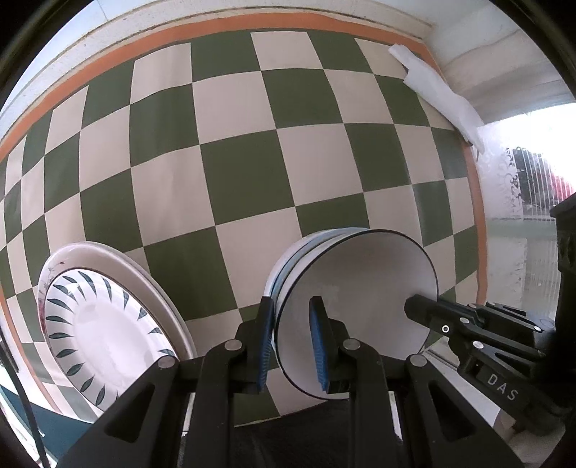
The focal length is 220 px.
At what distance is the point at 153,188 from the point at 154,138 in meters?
0.05

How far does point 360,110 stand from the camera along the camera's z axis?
21.2cm

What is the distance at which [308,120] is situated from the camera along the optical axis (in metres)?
0.20

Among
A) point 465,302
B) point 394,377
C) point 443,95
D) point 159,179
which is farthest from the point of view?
point 465,302

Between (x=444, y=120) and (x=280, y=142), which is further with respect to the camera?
(x=444, y=120)

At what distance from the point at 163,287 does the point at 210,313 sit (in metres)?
0.05

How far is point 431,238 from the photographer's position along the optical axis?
24.4cm

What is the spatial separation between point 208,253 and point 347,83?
24.5 centimetres

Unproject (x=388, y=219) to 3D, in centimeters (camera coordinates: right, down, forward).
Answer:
(10.9, -2.8, 22.7)

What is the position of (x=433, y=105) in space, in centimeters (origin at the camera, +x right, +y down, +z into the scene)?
(21.5, -20.7, 23.0)

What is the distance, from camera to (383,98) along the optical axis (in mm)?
218

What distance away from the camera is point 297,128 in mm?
198

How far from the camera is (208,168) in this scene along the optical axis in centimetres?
18.4

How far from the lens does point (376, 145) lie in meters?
0.22

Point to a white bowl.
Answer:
[360,298]

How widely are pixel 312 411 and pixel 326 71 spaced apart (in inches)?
16.35

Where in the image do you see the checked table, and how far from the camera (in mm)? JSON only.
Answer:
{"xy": [234, 162], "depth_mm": 188}

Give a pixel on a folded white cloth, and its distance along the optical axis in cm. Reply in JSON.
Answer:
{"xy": [439, 94], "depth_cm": 22.2}

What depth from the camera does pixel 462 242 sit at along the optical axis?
0.26 m

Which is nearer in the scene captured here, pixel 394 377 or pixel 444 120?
pixel 394 377
